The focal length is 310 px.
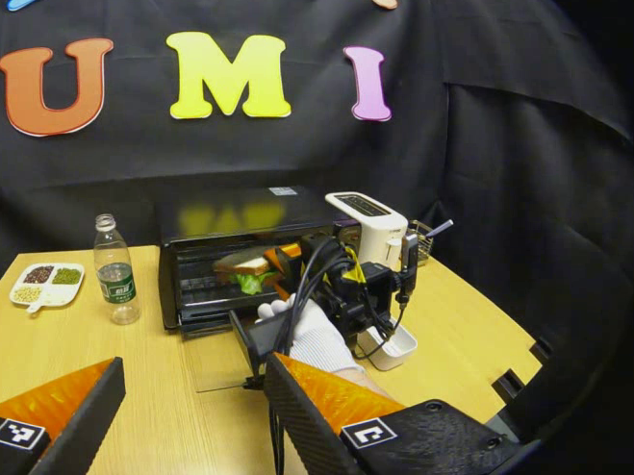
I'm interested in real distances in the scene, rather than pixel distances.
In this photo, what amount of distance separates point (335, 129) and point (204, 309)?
0.727 m

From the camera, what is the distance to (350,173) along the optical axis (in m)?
0.989

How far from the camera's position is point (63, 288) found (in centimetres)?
42.5

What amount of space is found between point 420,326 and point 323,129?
0.670 m

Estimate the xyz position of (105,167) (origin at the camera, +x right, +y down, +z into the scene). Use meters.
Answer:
(-0.506, -0.204, 0.604)

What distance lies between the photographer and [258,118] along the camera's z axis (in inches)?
31.03

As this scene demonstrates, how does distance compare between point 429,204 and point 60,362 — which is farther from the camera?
point 429,204

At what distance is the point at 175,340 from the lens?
1.384 feet

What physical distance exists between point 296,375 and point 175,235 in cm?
31.5

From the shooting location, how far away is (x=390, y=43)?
88.3cm

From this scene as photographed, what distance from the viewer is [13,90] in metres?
0.378

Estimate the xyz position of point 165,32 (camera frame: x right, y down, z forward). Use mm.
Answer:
(-318, -610, 553)

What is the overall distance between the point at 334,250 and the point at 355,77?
83.1 centimetres

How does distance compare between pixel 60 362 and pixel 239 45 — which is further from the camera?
pixel 239 45

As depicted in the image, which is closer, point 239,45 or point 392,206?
point 239,45

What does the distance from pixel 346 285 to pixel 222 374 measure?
9.47 inches

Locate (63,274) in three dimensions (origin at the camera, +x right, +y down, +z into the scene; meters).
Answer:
(-0.505, 0.093, 0.465)

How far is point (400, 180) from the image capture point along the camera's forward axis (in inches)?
43.09

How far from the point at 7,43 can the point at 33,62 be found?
11.6 centimetres

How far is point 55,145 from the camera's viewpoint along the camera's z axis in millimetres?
506

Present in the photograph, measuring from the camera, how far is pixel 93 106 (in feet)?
1.744

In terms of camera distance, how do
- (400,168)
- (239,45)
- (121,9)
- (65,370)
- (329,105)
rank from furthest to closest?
(400,168)
(329,105)
(239,45)
(121,9)
(65,370)

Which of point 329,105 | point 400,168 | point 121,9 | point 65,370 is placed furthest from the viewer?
point 400,168
